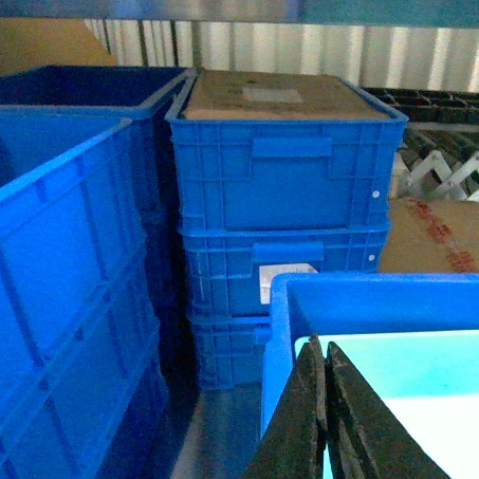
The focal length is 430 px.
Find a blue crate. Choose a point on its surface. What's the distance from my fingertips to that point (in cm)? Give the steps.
Where the fingertips would meet: pixel (318, 361), depth ≈ 10.0 cm
Blue crate: pixel (252, 174), depth ≈ 58.1 cm
Ahead = object depth - fingertip depth = 58.1 - 10.0 = 48.1 cm
Right of the fingertips ≈ -4.9 cm
Down from the fingertips ≈ -14.4 cm
Distance = sqrt(ahead^2 + right^2 + down^2) = sqrt(48.1^2 + (-4.9)^2 + (-14.4)^2) = 50.4 cm
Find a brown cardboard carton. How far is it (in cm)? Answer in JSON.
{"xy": [223, 95], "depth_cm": 67.4}
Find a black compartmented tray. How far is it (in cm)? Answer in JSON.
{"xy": [433, 108], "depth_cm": 114.3}
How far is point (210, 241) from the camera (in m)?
0.62
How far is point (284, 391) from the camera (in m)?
0.08
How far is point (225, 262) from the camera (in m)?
0.64
